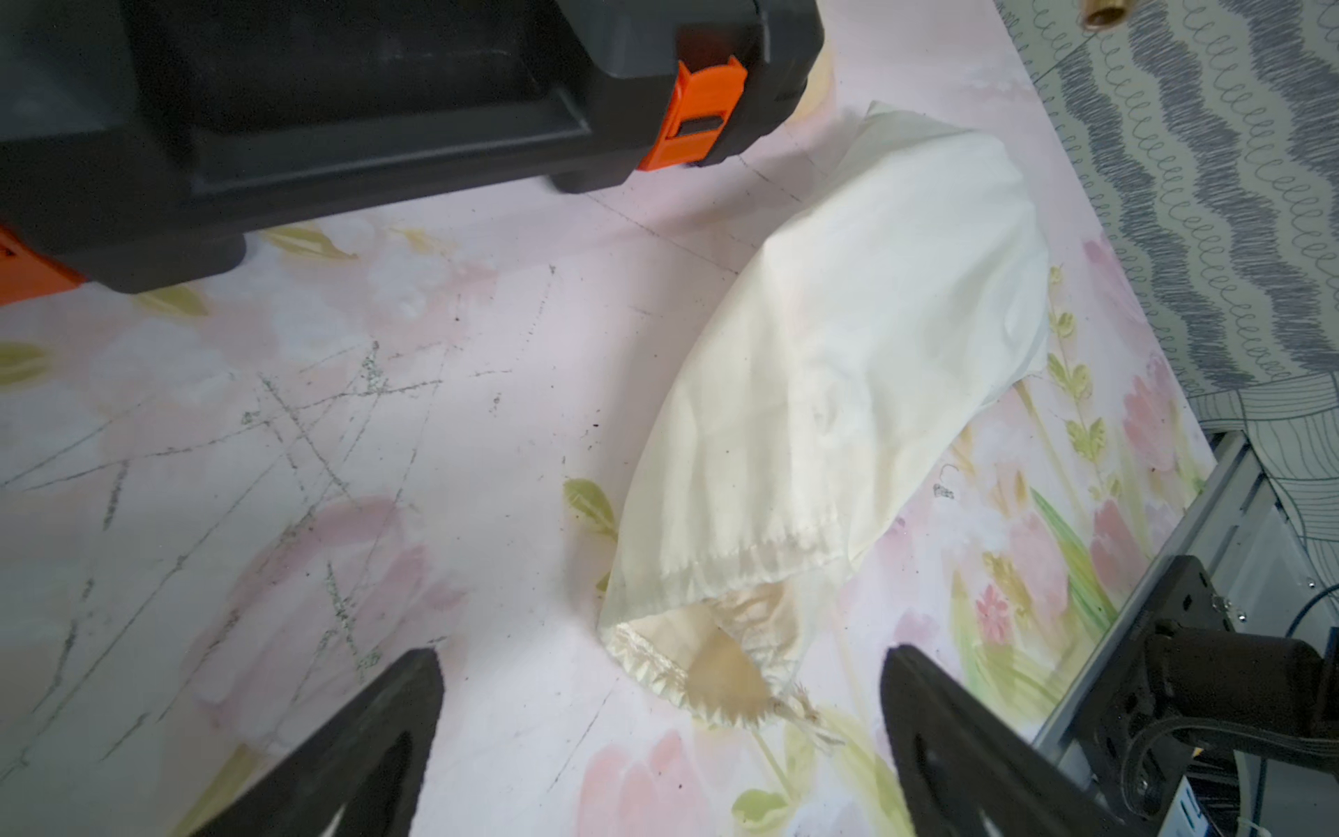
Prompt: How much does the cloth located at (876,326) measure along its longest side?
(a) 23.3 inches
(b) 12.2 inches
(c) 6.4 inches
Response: b

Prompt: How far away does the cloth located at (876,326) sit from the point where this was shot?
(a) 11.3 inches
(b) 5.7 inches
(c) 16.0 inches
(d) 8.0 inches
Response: d

